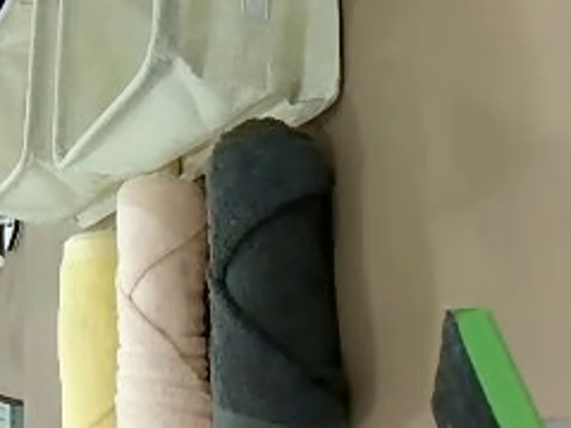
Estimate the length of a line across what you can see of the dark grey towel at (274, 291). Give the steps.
True size ≈ 7.3 cm
Opposite edges: (211, 295), (333, 289)
Size in pixels = √((333 - 211)² + (295 - 289)²) = 122 px
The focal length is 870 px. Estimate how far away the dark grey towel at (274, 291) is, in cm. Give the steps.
Depth = focal length × true size / size in pixels = 870 × 7.3 / 122 = 52.1 cm
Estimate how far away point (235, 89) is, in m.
0.529
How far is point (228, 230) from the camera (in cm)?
51.4
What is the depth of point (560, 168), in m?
0.376
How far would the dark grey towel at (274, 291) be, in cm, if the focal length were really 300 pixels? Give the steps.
Depth = focal length × true size / size in pixels = 300 × 7.3 / 122 = 18.0 cm
